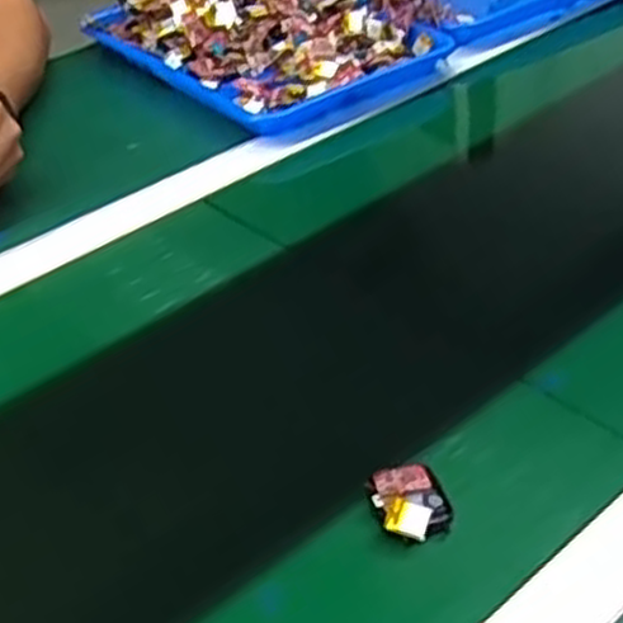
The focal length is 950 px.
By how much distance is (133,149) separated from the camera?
823mm

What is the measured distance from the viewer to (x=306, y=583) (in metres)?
0.463

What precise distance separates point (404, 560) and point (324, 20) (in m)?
0.657

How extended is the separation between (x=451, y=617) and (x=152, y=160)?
1.610 feet

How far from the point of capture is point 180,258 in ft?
2.262

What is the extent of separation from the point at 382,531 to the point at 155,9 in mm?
663

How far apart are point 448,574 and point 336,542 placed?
0.192 ft

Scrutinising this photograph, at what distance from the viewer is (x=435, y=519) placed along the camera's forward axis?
1.606 ft

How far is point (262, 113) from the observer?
835mm

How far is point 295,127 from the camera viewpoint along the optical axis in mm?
845

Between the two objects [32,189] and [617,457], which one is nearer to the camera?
[617,457]

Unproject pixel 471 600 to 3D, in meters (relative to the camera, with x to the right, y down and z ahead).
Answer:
(0.078, 0.141, 0.461)

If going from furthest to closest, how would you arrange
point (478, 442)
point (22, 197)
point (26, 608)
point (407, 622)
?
point (26, 608) > point (22, 197) > point (478, 442) > point (407, 622)

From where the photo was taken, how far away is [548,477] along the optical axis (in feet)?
1.698

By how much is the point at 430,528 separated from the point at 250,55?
59.2 cm

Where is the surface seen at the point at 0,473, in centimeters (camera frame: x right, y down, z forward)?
(-29.4, 15.3, 87.6)

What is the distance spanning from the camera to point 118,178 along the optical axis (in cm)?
78.9

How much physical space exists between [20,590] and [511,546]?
21.94 inches

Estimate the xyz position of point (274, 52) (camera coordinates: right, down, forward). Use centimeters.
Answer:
(-3.7, -25.4, 95.0)

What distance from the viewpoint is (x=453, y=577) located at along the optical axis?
0.468m

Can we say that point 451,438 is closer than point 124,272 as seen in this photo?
Yes

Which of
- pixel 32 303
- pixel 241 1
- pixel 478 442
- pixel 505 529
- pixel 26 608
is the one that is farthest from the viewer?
pixel 241 1

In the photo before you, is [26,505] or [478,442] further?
[26,505]
